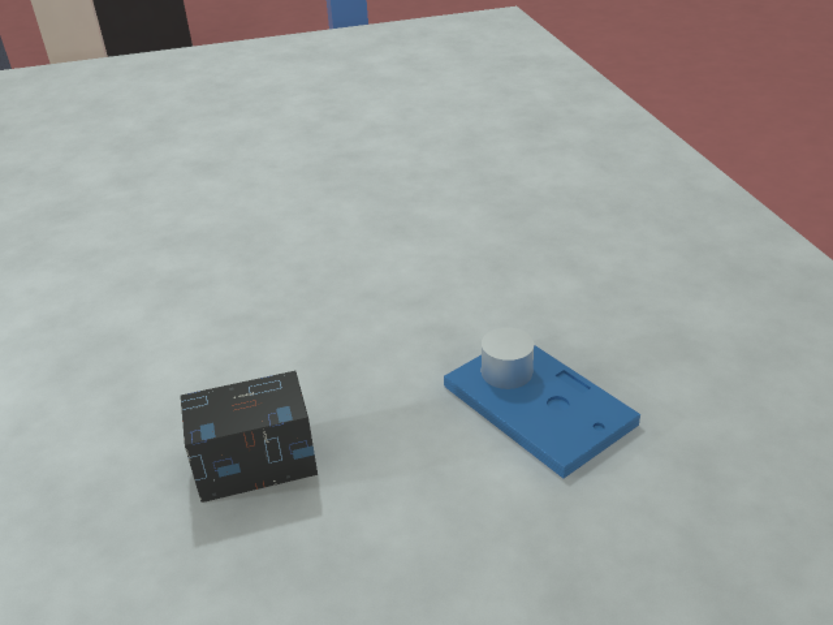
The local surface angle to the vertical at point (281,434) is 0°.
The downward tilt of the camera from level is 36°.
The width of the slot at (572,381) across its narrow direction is 0.4 in.
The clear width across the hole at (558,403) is 0.7 in.
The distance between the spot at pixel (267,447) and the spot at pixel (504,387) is 8.1 in.
